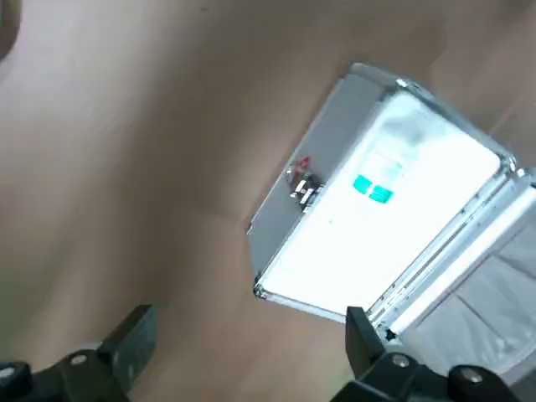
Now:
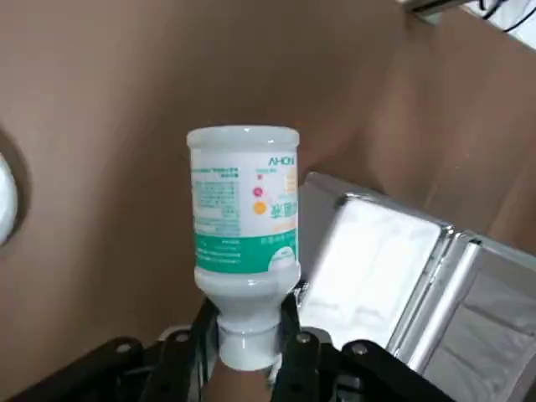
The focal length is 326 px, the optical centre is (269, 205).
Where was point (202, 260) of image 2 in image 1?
moved
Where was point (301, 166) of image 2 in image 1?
[347, 55]
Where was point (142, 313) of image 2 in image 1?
[137, 190]
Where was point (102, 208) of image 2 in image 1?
[104, 54]
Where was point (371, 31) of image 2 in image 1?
out of view
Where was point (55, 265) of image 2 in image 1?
[47, 111]
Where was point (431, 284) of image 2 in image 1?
[466, 224]
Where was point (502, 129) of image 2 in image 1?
out of view
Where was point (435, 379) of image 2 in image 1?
[436, 327]
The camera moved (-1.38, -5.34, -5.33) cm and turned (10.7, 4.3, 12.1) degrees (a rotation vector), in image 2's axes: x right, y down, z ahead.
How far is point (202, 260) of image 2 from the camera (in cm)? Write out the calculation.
Match in image 1: it moved, so can't triangulate
Depth by eye ≈ 13.1 cm
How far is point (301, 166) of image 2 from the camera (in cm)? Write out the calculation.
Match in image 1: (347, 55)
Lens distortion: small
Without the rotation = (347, 55) rotated by (-10.7, -4.3, -12.1) degrees = (293, 115)
Shift in y = 115 - 166 = -51 px
Pixels from centre = 115 - 205 = -90 px
Depth = (focal length × move down - pixels from centre × move ahead) / shift = (326 × (-5.34) - (-90) × (-5.33)) / (-51) = (-1740.84 - 479.7) / (-51) = -2220.54 / (-51) = 43.5 cm
